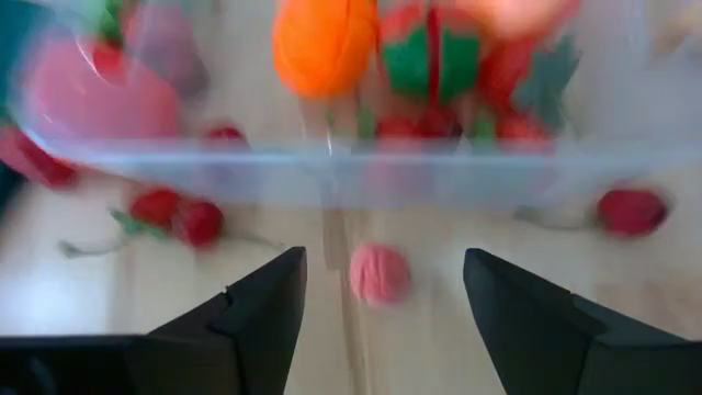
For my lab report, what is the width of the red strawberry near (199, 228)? 0.021 meters
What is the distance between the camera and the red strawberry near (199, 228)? 0.160 meters
